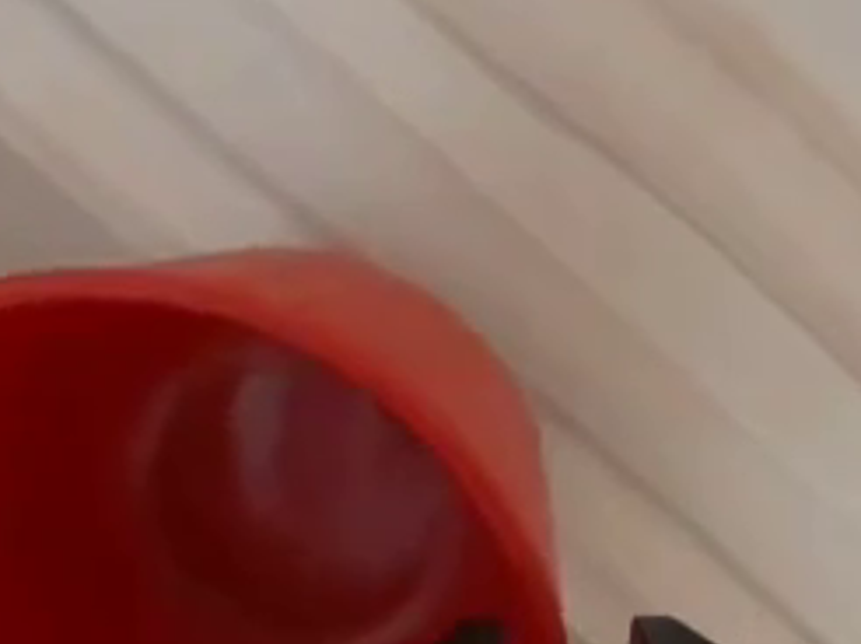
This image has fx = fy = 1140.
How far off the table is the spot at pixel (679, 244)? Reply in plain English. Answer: Its height is 0.0 inches.
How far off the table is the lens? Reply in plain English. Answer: The camera is at 7.5 inches.
